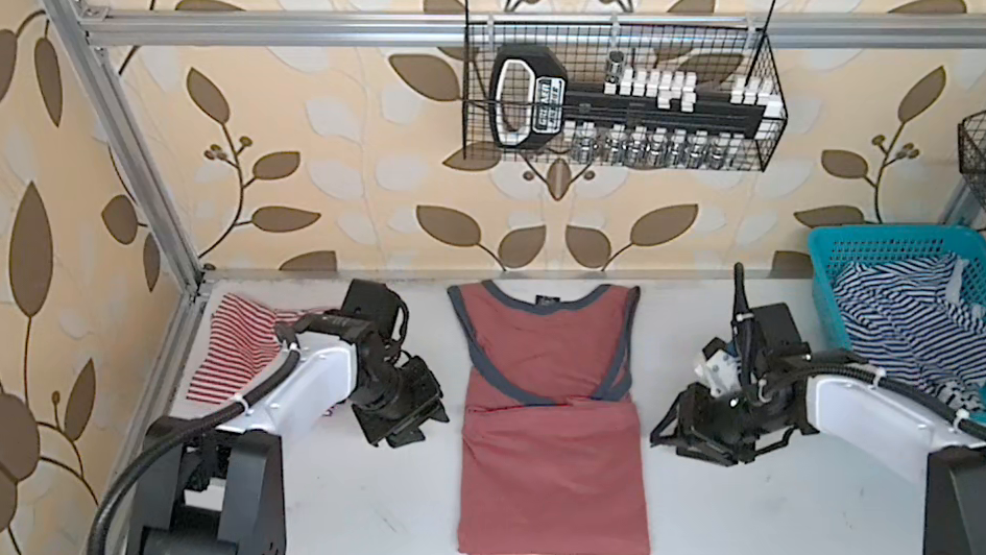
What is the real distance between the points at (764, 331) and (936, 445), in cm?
26.7
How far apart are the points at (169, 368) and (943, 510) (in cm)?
104.6
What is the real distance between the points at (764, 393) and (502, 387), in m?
0.428
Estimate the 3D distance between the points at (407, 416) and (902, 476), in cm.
50.0
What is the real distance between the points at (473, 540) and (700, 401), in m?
0.315
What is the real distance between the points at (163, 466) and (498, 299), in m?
0.716
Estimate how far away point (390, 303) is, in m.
0.831
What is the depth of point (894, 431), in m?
0.603
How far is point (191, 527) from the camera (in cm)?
53.6
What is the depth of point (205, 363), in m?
1.073
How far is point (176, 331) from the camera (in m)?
1.227
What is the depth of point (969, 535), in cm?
51.2
